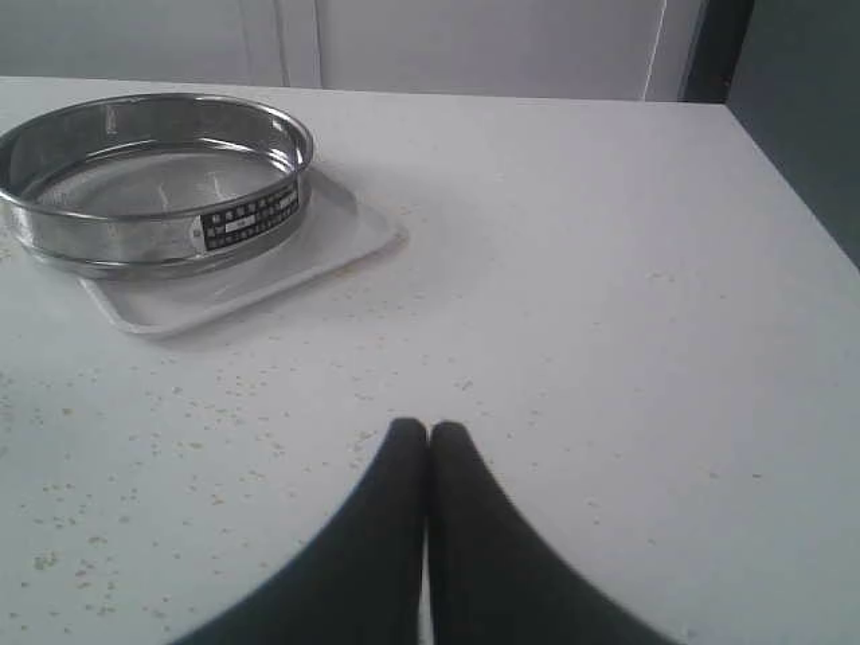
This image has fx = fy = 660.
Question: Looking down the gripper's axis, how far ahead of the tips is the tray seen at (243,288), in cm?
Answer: 29.6 centimetres

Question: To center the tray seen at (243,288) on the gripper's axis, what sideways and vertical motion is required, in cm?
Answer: left 11.3 centimetres, down 7.3 centimetres

